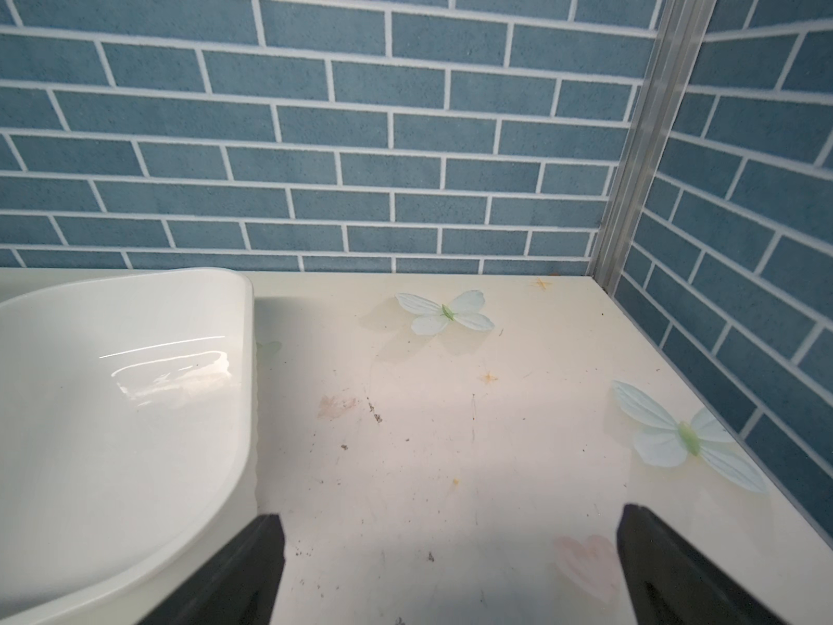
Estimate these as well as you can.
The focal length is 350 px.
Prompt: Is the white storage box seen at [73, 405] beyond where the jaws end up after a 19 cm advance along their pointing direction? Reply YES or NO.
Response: NO.

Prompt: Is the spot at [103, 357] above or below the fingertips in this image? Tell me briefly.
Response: The spot at [103, 357] appears above the fingertips in the image.

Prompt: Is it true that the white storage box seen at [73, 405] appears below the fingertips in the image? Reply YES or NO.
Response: NO.

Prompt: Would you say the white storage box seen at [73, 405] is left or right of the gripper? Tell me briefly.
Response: Left, judging by the image.

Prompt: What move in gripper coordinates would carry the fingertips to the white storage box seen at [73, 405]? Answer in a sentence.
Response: Shift 28.1 cm to the left, 8.3 cm down and 14.7 cm forward.

